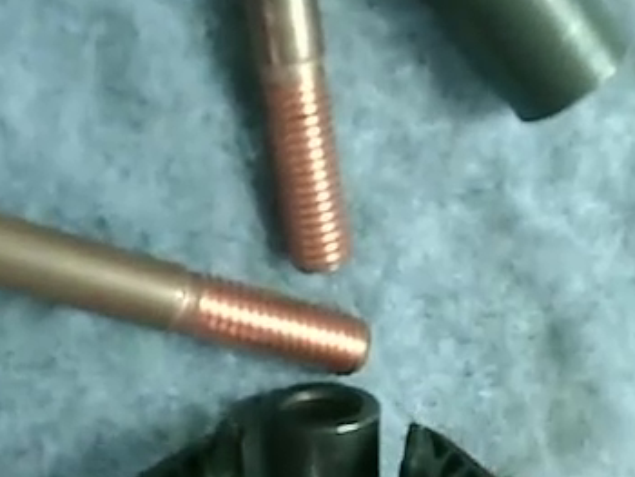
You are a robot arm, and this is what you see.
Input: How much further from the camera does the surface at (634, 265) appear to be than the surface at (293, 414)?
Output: The extra depth of the surface at (634, 265) over the surface at (293, 414) is 0.9 inches.
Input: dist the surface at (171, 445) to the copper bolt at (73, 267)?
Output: Between the surface at (171, 445) and the copper bolt at (73, 267), the distance is 1.3 inches.
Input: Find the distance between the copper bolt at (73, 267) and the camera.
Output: The distance from the camera to the copper bolt at (73, 267) is 4.2 inches.
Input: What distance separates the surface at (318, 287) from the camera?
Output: The picture puts the surface at (318, 287) at a depth of 4.9 inches.
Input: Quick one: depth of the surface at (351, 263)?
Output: From the viewpoint of this photo, the surface at (351, 263) is 4.9 inches away.
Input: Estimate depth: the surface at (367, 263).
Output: The estimated depth of the surface at (367, 263) from the camera is 4.9 inches.
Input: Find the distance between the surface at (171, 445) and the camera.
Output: The distance from the camera to the surface at (171, 445) is 4.8 inches.
